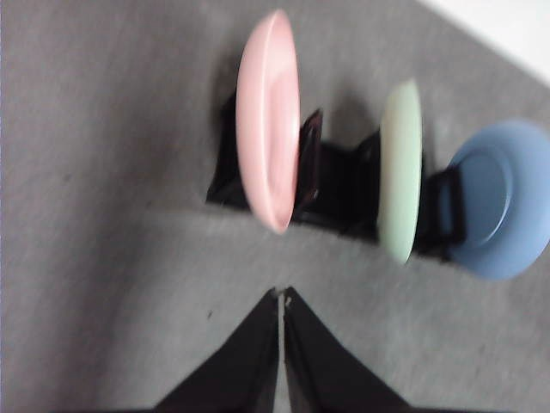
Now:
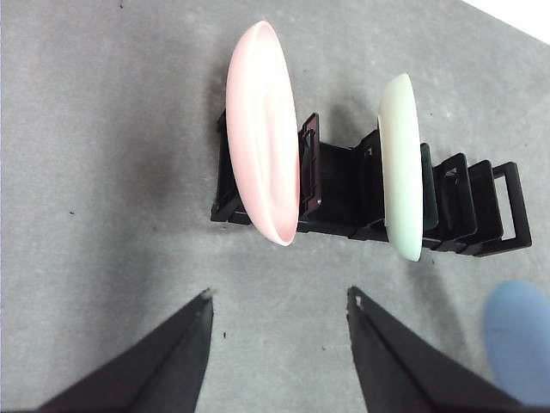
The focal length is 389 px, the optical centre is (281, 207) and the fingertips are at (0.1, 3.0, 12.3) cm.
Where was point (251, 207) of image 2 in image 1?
[251, 193]
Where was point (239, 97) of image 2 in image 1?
[251, 84]
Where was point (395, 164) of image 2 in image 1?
[395, 165]
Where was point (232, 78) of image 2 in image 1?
[245, 66]
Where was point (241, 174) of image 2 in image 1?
[245, 159]
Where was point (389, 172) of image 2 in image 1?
[388, 172]
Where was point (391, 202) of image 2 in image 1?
[386, 202]
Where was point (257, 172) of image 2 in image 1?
[262, 159]
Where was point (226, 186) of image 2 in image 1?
[225, 170]
